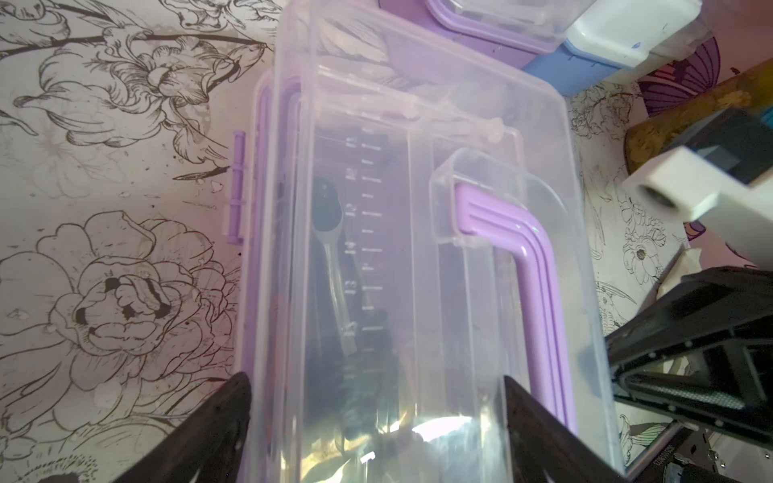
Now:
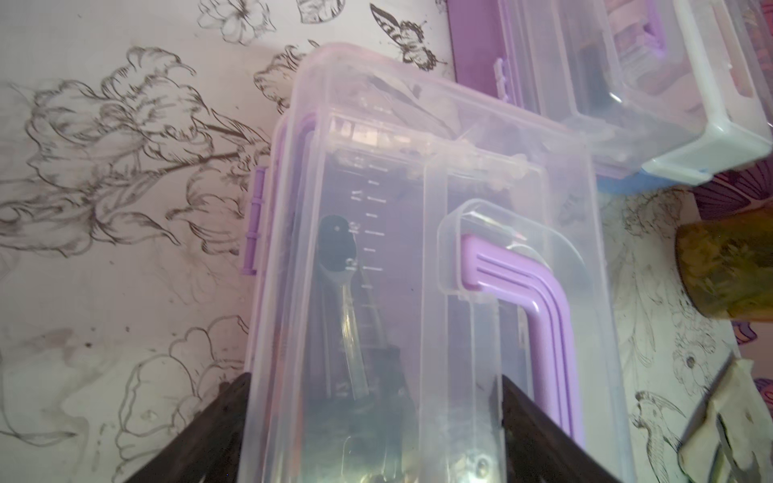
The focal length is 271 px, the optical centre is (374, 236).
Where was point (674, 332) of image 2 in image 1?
[624, 227]
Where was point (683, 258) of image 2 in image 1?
[632, 157]
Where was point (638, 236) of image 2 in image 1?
[585, 137]
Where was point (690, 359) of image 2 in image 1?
[640, 251]
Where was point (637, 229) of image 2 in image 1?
[585, 130]
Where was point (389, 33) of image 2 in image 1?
out of view
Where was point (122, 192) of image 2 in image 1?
out of view
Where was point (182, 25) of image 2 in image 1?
out of view
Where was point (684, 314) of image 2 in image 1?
[634, 210]
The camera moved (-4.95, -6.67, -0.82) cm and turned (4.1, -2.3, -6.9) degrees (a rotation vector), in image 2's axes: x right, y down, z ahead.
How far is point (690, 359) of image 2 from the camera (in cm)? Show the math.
Same point in image 1: (640, 251)
Lens distortion: small, but non-square pixels can throw off triangulation
Depth by eye ≈ 37.9 cm
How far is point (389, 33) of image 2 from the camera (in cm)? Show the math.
Same point in image 1: out of view, so can't triangulate
Depth by eye ≈ 26.9 cm
